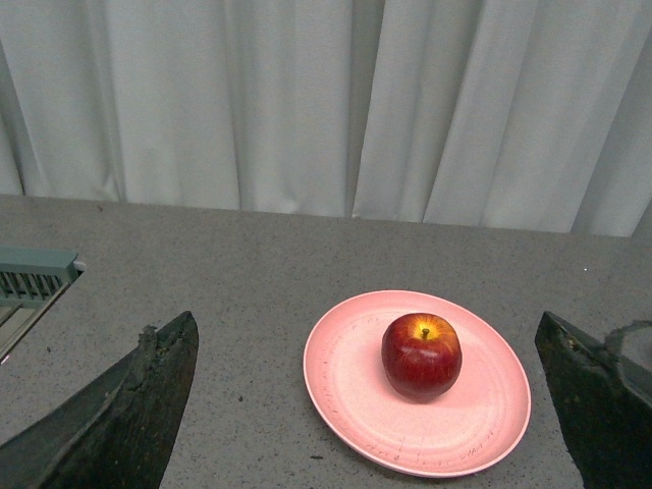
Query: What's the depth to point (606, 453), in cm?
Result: 7.7 cm
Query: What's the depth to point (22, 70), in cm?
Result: 59.9 cm
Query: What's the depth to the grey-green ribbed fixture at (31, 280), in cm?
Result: 58.0 cm
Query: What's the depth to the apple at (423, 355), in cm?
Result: 36.7 cm
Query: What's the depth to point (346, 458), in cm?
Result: 35.4 cm
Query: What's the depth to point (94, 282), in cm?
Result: 54.3 cm
